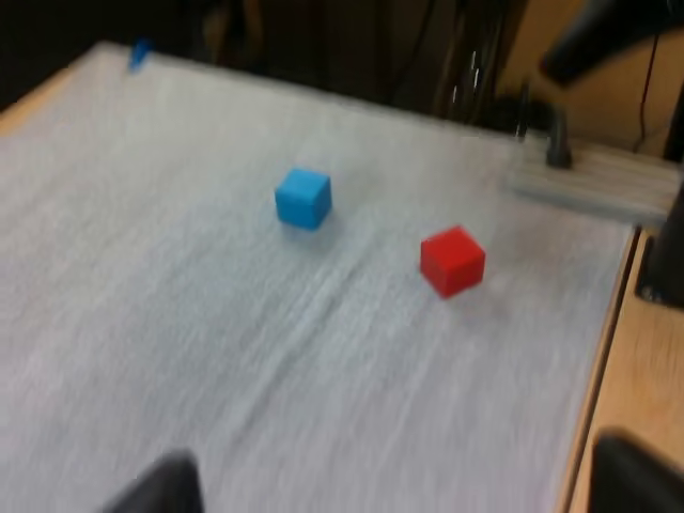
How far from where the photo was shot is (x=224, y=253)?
22.93 inches

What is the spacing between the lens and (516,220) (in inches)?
22.67

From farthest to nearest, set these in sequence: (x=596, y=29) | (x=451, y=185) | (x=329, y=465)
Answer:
(x=451, y=185) > (x=329, y=465) > (x=596, y=29)

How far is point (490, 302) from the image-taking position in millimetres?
523

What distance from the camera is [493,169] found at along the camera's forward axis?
0.620 metres

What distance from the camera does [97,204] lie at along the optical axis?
0.639 metres

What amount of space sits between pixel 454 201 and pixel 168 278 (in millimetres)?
265

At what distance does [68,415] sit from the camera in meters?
0.491

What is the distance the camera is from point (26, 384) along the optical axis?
0.512 meters

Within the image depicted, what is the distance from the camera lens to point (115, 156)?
685 mm

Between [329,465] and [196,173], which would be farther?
[196,173]

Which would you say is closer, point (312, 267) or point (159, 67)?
point (312, 267)

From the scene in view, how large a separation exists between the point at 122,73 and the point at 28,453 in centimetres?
48.2

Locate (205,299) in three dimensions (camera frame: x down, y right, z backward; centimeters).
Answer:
(2.7, -12.7, -55.0)

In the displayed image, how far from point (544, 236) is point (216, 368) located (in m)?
0.295

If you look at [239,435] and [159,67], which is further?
[159,67]

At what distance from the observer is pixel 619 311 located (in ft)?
1.670

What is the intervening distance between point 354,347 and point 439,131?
0.268 meters

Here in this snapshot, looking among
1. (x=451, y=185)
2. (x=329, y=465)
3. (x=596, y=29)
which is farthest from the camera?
(x=451, y=185)

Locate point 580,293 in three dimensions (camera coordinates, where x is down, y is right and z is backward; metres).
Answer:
(0.020, 0.179, -0.521)

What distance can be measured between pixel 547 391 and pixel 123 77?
0.604 m

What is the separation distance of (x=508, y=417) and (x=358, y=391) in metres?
0.108

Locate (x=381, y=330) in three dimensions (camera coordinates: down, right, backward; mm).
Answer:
(50, 20, -514)
